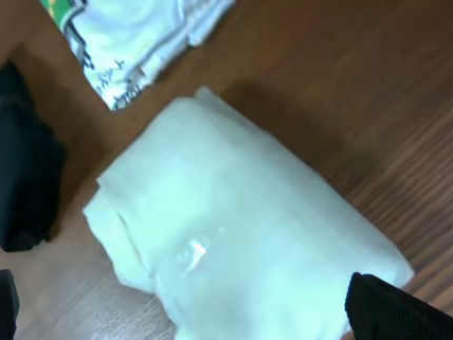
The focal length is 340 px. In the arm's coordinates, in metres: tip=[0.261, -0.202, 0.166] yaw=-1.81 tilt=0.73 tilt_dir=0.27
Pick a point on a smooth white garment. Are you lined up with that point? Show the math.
Smooth white garment: at (230, 233)
Where the gripper would land, going straight down: (268, 259)
Error right in the image ≈ -0.022 m
Error up in the image ≈ 0.014 m
Image right, in the arm's axes = (cos(yaw), sin(yaw)) = (cos(-1.81), sin(-1.81)) = (-0.237, -0.972)
Image up, in the arm's axes = (-sin(yaw), cos(yaw)) = (0.972, -0.237)
Move = error right × image right + error up × image up = -0.022 × (-0.237, -0.972) + 0.014 × (0.972, -0.237) = (0.019, 0.018) m
New position = tip + move = (0.261, -0.202) + (0.019, 0.018) = (0.280, -0.184) m
Length of the move = √(0.019² + 0.018²) = 0.026 m
Lined up (within 0.02 m)? 0.026 ≥ 0.02, so no
